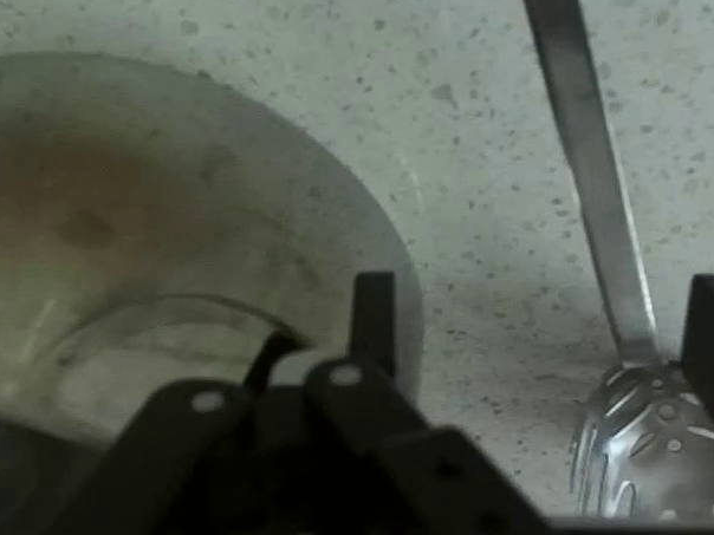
So how far away from us is the server @ <586, 125> in this picture?
1. 4.4 in
2. 2.5 in
3. 7.9 in
4. 1.4 in
-> 3
I need the actual distance from the server @ <586, 125> to the pot @ <92, 167>, not the on-screen one.
1. 2.0 in
2. 4.3 in
-> 2
How much is the distance from point <594, 339> to point <70, 59>?
1. 6.4 in
2. 9.1 in
-> 1
Which one is more distant from the lens: point <300, 174> or the pot @ <92, 167>?
1. point <300, 174>
2. the pot @ <92, 167>
-> 1
